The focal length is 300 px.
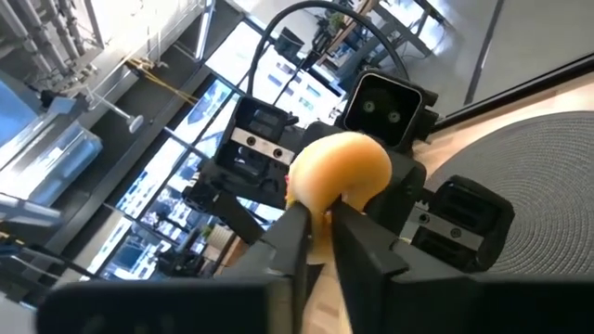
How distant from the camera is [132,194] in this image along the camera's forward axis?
12.669 ft

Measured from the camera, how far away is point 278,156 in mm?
197

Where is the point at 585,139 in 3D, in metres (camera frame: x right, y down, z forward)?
(0.346, -0.030, 0.356)

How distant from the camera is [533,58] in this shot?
70.31 inches

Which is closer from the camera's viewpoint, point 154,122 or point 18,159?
point 18,159

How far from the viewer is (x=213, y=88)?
14.702 ft

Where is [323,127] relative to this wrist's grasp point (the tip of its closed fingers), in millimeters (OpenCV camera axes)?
(6, -41, 69)

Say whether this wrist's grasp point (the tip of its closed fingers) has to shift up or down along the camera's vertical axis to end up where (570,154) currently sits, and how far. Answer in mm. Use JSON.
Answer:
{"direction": "up", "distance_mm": 31}

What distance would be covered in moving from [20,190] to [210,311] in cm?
406.6

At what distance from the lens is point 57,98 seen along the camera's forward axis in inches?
103.26

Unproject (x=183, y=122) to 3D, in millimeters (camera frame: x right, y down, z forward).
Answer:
(-1586, -610, 4253)

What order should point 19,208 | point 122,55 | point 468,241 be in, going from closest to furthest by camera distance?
point 468,241 → point 19,208 → point 122,55

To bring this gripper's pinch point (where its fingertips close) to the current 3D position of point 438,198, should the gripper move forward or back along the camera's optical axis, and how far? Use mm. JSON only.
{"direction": "forward", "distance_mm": 77}

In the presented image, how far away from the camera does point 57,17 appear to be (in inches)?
100.26

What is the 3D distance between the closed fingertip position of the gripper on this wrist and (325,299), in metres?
0.575

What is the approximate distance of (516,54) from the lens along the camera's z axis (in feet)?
6.385

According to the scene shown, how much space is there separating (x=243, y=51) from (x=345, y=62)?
1868 millimetres

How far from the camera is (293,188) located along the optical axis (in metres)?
0.104

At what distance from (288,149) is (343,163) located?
0.098 metres

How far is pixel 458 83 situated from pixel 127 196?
388.5cm

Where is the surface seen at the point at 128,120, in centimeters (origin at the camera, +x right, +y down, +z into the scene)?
(-204.6, -55.1, 366.9)

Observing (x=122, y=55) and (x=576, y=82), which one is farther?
(x=122, y=55)

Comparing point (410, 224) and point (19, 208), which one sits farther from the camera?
point (19, 208)

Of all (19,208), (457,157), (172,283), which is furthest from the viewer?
(19,208)

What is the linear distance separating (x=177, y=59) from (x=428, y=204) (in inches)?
191.07

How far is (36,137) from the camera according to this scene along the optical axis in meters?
2.908
